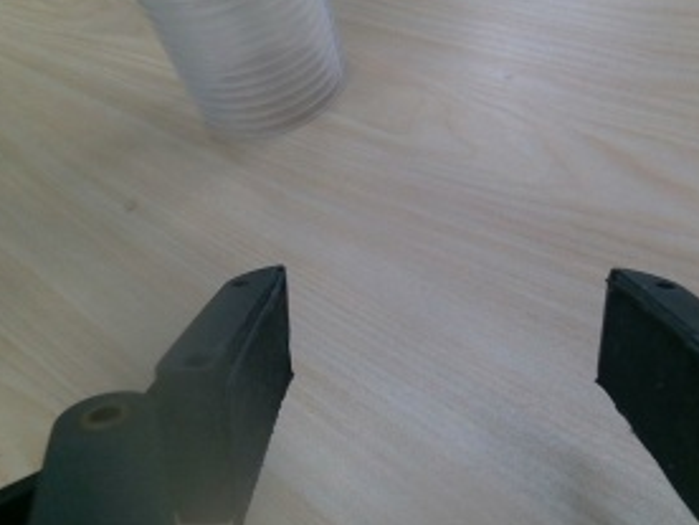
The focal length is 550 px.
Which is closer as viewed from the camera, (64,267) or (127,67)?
(64,267)

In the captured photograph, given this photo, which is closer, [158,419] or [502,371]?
[158,419]

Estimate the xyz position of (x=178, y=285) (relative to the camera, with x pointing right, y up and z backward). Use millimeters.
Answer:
(-59, -8, -197)

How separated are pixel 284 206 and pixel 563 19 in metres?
0.150

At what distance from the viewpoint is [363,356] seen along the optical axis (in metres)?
0.161

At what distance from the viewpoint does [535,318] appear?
0.503ft

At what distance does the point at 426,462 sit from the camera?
137 mm

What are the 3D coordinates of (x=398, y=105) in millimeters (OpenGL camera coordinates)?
(21, 65, -227)

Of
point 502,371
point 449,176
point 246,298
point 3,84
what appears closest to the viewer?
point 246,298

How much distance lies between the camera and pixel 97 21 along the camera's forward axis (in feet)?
1.149

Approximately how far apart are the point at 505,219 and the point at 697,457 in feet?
0.376

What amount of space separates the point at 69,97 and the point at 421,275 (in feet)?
0.747

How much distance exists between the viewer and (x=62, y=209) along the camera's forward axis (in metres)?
0.241

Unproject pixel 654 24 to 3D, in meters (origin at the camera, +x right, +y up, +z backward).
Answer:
(0.127, 0.099, -0.219)

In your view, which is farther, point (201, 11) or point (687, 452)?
point (201, 11)

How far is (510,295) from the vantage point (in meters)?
0.160

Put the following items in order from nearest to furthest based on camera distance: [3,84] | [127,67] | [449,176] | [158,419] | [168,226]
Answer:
[158,419], [449,176], [168,226], [127,67], [3,84]

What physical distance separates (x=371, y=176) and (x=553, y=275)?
7.8 centimetres

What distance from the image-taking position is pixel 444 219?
18.4 cm

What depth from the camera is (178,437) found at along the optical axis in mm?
71

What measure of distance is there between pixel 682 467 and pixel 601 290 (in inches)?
3.36

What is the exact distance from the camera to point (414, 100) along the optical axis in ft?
0.745

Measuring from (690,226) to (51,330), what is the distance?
0.212 metres
